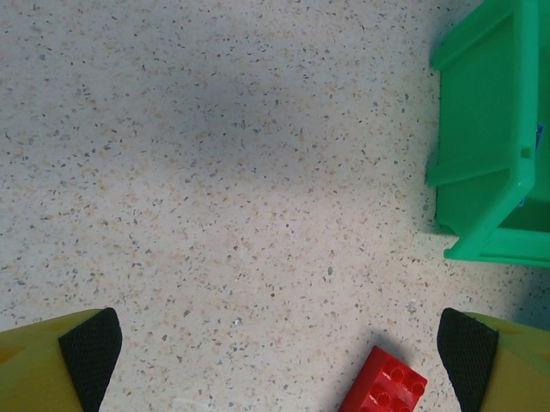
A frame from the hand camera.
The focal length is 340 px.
[request] camera to the red brick at column 384, row 381 distance pls
A) 20 cm
B) 30 cm
[reply] A) 20 cm
[request] Is pixel column 393, row 97 nearer to the camera than pixel column 199, row 349, or the other way round?
A) pixel column 393, row 97
B) pixel column 199, row 349
[reply] B) pixel column 199, row 349
[request] Please report the distance between the lens and pixel column 263, row 217.
A) 43 cm
B) 167 cm
C) 22 cm
D) 85 cm
[reply] C) 22 cm
[request] Please tell me the depth of pixel column 296, row 77 as seen from the camera.
A) 11 cm
B) 23 cm
[reply] B) 23 cm
[request] From the camera, how far is pixel column 337, row 54?
A) 24 cm
B) 12 cm
C) 50 cm
D) 6 cm
[reply] A) 24 cm
[request] So how far away from us is pixel column 498, row 67 in this picture?
A) 9 cm
B) 20 cm
C) 43 cm
D) 92 cm
[reply] B) 20 cm
